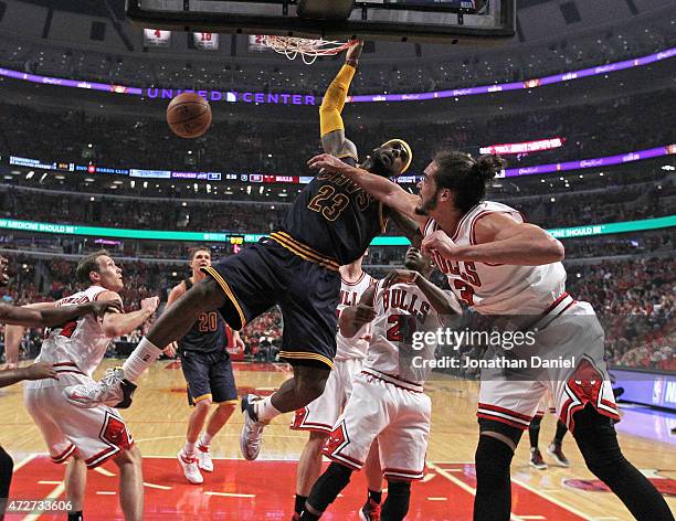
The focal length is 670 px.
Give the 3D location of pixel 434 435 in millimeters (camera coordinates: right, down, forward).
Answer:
(1389, 2516, 9562)

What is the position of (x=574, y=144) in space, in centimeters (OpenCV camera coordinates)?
(1104, -543, 3102)

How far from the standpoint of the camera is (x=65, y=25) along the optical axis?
3484 centimetres

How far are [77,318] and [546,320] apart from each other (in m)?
2.98

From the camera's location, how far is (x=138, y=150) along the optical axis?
117 ft

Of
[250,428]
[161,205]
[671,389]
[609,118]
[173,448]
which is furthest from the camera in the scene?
[161,205]

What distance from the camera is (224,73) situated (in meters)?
36.0

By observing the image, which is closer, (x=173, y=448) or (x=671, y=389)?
(x=173, y=448)

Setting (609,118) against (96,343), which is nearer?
(96,343)

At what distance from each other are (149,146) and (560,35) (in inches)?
857

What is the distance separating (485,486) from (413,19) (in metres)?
2.86

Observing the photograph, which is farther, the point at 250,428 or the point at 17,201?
the point at 17,201

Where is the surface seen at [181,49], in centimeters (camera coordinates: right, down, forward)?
(-832, -1126, 3541)

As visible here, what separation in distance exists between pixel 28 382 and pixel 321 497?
2049 millimetres

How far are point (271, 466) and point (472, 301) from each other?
4.05 meters

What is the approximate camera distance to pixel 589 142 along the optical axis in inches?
1202

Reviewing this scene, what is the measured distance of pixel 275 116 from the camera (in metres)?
36.7

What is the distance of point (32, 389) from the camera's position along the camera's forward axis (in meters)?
4.29

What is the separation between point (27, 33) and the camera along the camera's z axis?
34062 mm

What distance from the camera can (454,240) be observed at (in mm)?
3410

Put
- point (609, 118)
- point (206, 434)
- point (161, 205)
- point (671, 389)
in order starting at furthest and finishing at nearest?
point (161, 205) > point (609, 118) > point (671, 389) > point (206, 434)

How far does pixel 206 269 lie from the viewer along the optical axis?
12.4 feet

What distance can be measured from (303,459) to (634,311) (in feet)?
65.5
